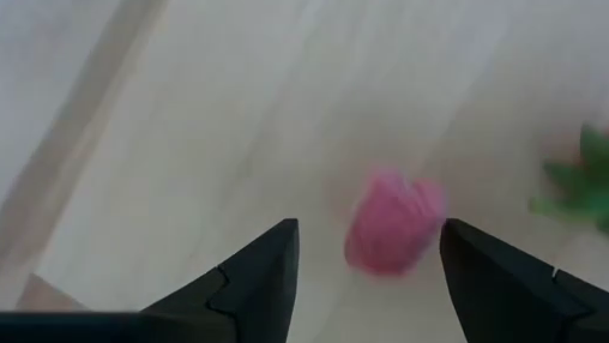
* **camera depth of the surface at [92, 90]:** 0.110 m
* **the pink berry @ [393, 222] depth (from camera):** 0.103 m
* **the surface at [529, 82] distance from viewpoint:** 0.099 m
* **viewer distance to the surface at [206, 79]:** 0.107 m
